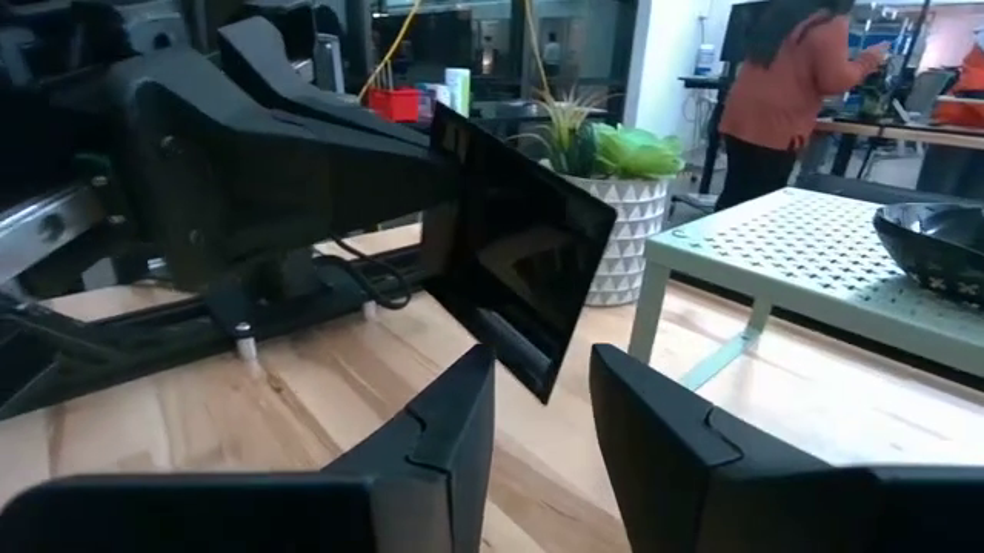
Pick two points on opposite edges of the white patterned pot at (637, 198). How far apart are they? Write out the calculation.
Actual span ~ 12.3 cm
Opposite edges: (617, 180), (617, 304)
Span in pixels = 304 - 180 = 124 px
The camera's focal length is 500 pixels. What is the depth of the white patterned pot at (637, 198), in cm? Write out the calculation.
Distance from the camera = focal length * actual span / span in pixels = 500 * 12.3 / 124 = 49.6 cm
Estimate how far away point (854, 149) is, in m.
2.862
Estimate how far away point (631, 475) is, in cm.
8.1
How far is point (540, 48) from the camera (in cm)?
406.5
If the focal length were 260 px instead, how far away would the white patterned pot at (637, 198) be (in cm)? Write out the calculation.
Distance from the camera = focal length * actual span / span in pixels = 260 * 12.3 / 124 = 25.8 cm
